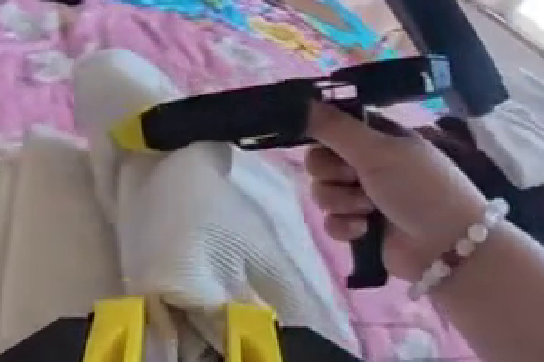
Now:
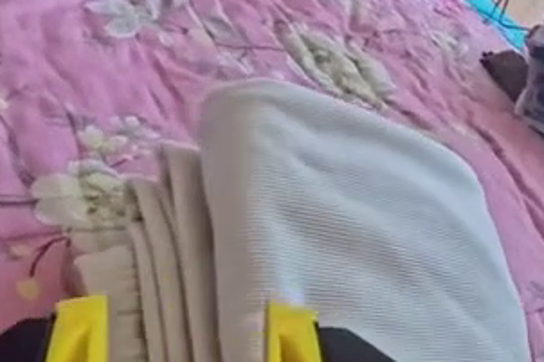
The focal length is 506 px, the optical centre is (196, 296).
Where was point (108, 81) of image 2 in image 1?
[23, 109]
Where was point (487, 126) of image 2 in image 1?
hidden
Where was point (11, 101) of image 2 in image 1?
out of view
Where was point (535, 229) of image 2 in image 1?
hidden
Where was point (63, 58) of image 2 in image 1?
out of view
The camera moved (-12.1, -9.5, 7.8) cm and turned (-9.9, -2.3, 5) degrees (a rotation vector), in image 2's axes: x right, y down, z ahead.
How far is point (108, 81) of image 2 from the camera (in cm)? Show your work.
Same point in image 1: (23, 109)
Lens distortion: too large to triangulate
Depth by eye ≈ 42.0 cm
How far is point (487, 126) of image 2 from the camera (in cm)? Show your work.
Same point in image 1: hidden, so can't triangulate
Depth by eye ≈ 64.8 cm
